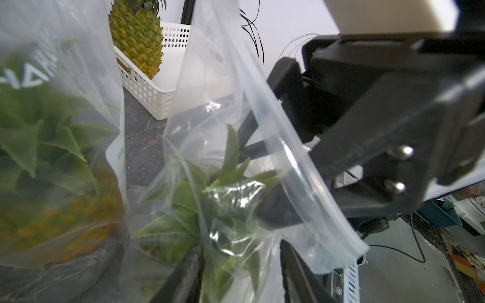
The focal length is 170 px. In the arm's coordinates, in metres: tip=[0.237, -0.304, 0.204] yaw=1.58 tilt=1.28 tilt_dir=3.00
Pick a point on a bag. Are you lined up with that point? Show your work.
Bag: pixel (63, 187)
Where the gripper would land, going straight down: (173, 294)
Gap right in the picture ≈ -0.102 m
Gap up in the picture ≈ 0.026 m
Picture right, in the arm's axes = (cos(yaw), sin(yaw)) = (cos(1.58), sin(1.58)) = (-0.009, 1.000)
Picture up, in the arm's axes = (-sin(yaw), cos(yaw)) = (-1.000, -0.009)
Move = gap right × picture right + gap up × picture up = -0.102 × (-0.009, 1.000) + 0.026 × (-1.000, -0.009) = (-0.025, -0.102) m
Goal = tip + move = (0.237, -0.304) + (-0.025, -0.102) = (0.212, -0.406) m
Length of the move = √((-0.025)² + (-0.102)²) = 0.105 m
Lined up (within 0.02 m)? 0.105 ≥ 0.02, so no
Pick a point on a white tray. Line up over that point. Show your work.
White tray: pixel (154, 92)
Where the gripper would land, going straight down: (173, 294)
Gap right in the picture ≈ -0.124 m
Gap up in the picture ≈ 0.278 m
Picture right, in the arm's axes = (cos(yaw), sin(yaw)) = (cos(1.58), sin(1.58)) = (-0.009, 1.000)
Picture up, in the arm's axes = (-sin(yaw), cos(yaw)) = (-1.000, -0.009)
Move = gap right × picture right + gap up × picture up = -0.124 × (-0.009, 1.000) + 0.278 × (-1.000, -0.009) = (-0.277, -0.127) m
Goal = tip + move = (0.237, -0.304) + (-0.277, -0.127) = (-0.040, -0.431) m
Length of the move = √((-0.277)² + (-0.127)²) = 0.305 m
Already lined up (within 0.02 m)? 0.305 ≥ 0.02, so no
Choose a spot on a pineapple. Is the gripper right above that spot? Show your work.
Pineapple: pixel (134, 19)
Where the gripper would land, going straight down: (173, 294)
Gap right in the picture ≈ -0.204 m
Gap up in the picture ≈ 0.383 m
Picture right, in the arm's axes = (cos(yaw), sin(yaw)) = (cos(1.58), sin(1.58)) = (-0.009, 1.000)
Picture up, in the arm's axes = (-sin(yaw), cos(yaw)) = (-1.000, -0.009)
Move = gap right × picture right + gap up × picture up = -0.204 × (-0.009, 1.000) + 0.383 × (-1.000, -0.009) = (-0.381, -0.207) m
Goal = tip + move = (0.237, -0.304) + (-0.381, -0.207) = (-0.144, -0.511) m
Length of the move = √((-0.381)² + (-0.207)²) = 0.434 m
Lined up (within 0.02 m)? 0.434 ≥ 0.02, so no
